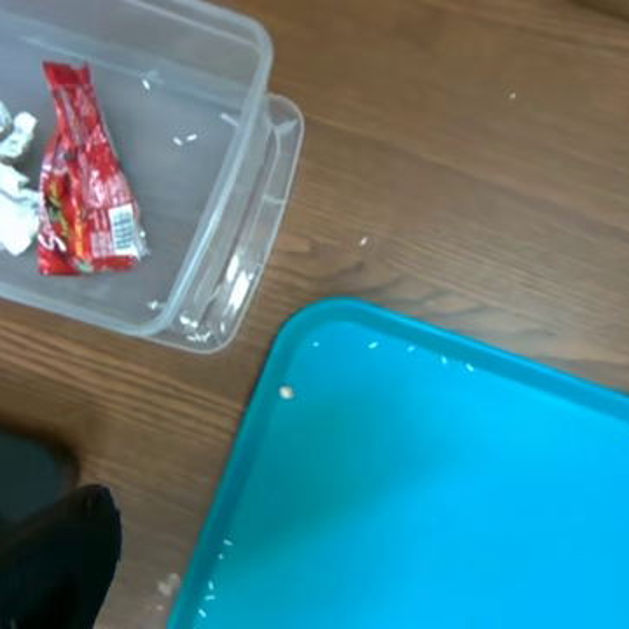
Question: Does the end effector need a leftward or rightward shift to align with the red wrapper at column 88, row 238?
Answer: Left.

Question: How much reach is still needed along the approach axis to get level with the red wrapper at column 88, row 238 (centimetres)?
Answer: About 28.6 centimetres.

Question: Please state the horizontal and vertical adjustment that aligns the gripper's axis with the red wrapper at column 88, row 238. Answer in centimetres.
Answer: 20.1 centimetres left and 4.5 centimetres down.

